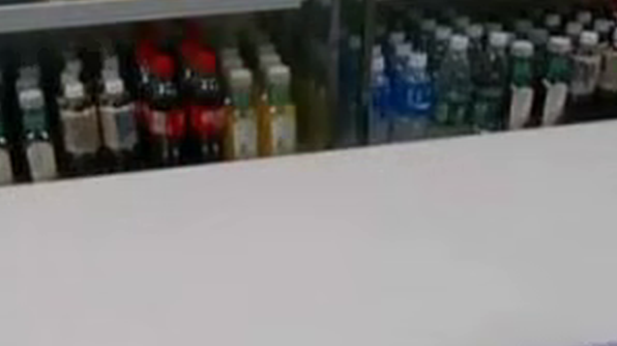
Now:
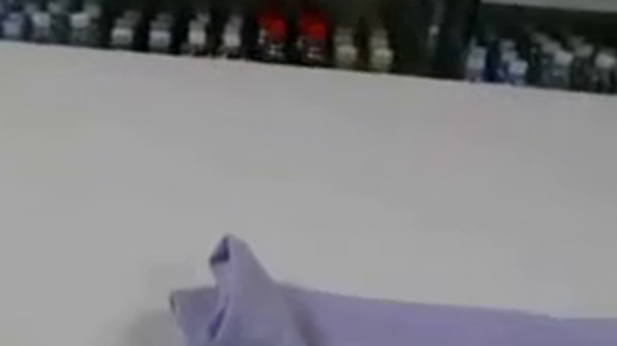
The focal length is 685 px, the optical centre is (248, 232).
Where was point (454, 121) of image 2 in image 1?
[516, 198]
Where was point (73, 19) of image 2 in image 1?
out of view
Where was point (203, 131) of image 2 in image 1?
[223, 300]
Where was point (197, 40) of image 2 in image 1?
[74, 93]
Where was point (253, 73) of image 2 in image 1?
[238, 179]
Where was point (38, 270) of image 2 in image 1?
out of view
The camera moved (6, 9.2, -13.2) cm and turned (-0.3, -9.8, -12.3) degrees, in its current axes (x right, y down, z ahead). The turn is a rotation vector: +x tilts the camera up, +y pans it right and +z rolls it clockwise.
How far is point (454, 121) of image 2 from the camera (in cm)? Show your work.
In image 1: (516, 198)
Lens distortion: small
Corrected for the turn = (516, 198) rotated by (0.3, 9.8, 12.3) degrees = (663, 268)
Shift in x = 663 − 454 = 209 px
Pixels from centre = 663 − 248 = 415 px
Depth = (focal length × move right − pixels from centre × move ahead) / shift = (685 × 6 − 415 × (-13.2)) / 209 = (4110 − (-5478)) / 209 = 9588 / 209 = 45.9 cm
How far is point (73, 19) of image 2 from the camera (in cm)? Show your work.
In image 1: out of view, so can't triangulate
Depth by eye ≈ 128.7 cm
